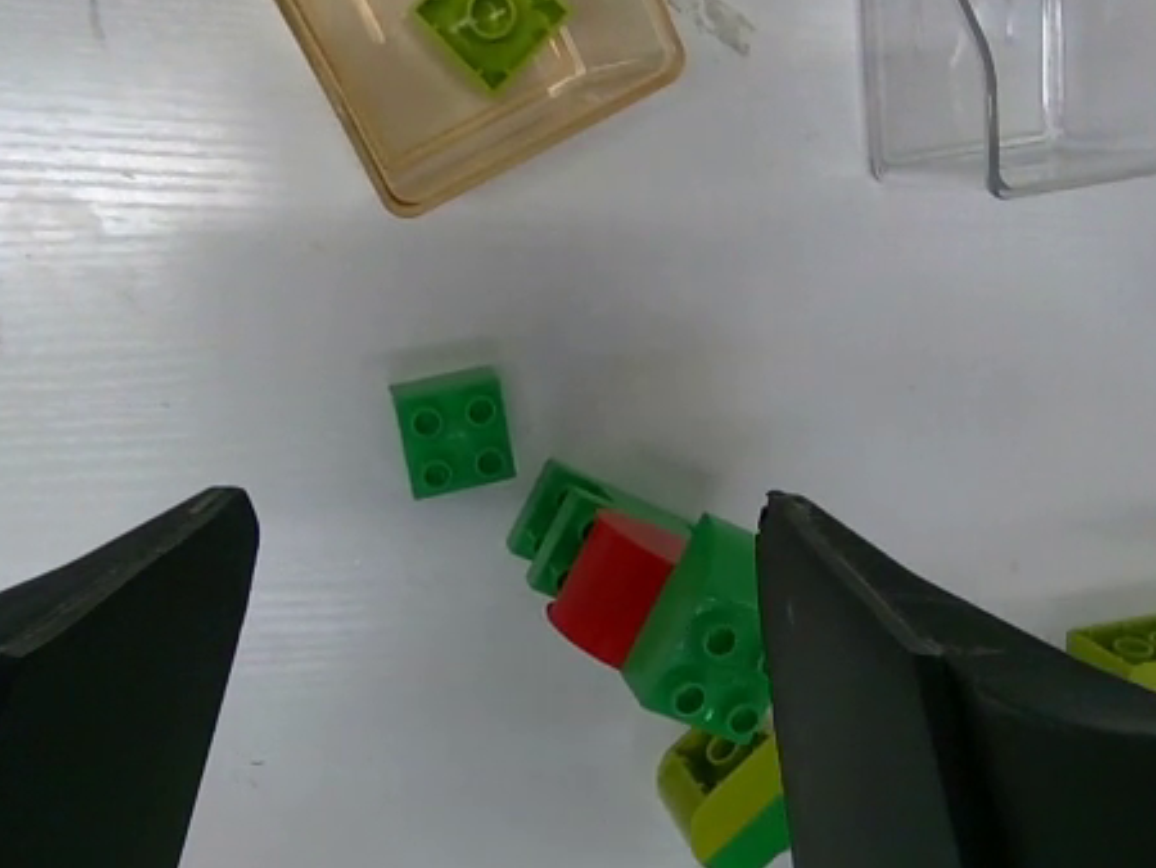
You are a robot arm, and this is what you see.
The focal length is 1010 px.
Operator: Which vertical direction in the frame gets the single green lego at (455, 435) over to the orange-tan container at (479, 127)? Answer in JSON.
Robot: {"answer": "up"}
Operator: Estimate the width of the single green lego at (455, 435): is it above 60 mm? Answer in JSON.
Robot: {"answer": false}
